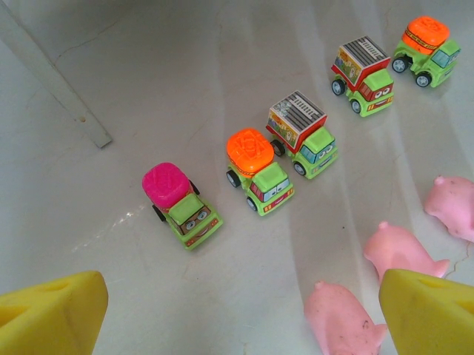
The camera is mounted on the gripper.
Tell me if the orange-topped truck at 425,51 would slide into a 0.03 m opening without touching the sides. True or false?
false
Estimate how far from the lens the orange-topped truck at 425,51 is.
It's 8.9 in away.
